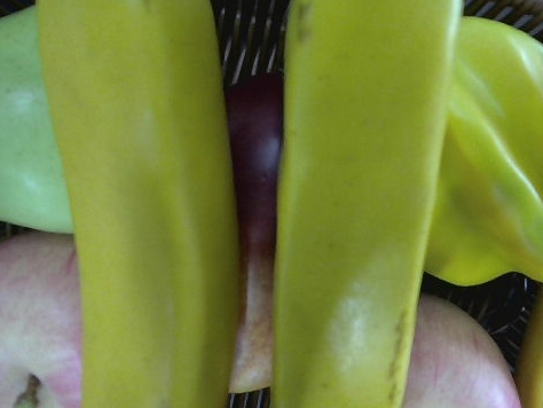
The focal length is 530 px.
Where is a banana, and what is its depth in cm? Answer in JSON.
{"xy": [132, 76], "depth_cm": 10.6}
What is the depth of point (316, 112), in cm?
10.3
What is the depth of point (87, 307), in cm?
13.6
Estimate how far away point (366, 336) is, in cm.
11.2
